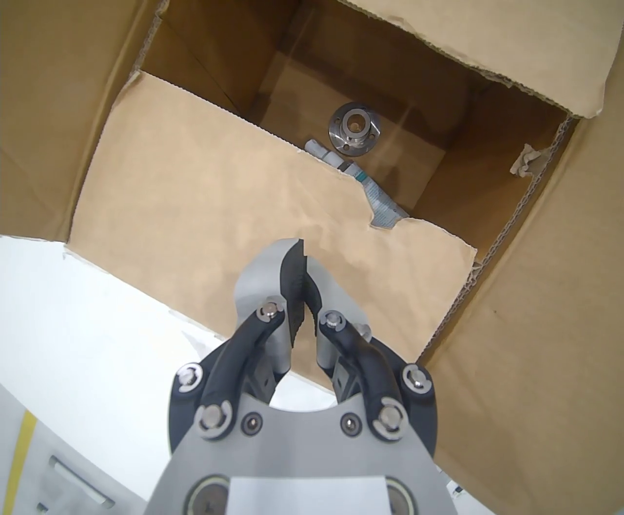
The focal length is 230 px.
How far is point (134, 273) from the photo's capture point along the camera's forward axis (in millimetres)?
142

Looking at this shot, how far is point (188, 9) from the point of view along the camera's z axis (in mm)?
126

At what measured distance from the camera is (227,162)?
0.13m

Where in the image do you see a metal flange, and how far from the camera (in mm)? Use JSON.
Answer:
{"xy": [354, 129], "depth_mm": 252}

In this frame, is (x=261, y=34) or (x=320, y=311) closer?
(x=320, y=311)

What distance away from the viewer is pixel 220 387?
0.217ft

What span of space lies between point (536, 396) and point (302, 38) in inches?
14.46

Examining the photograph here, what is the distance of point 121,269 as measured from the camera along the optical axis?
0.14m

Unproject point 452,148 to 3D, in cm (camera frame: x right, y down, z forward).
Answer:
(16.3, -12.1, 24.6)

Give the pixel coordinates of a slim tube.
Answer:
(362, 181)

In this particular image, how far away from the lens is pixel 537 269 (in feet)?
0.37

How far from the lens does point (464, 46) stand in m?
0.10

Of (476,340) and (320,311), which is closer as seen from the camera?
(320,311)

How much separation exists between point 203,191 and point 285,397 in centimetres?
31.3

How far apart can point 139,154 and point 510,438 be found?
0.26m

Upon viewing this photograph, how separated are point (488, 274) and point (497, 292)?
1.1 centimetres

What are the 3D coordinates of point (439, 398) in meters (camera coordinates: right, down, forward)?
(0.077, 0.079, 0.128)

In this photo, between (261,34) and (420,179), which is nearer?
(261,34)

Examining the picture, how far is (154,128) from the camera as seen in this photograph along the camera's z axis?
129mm
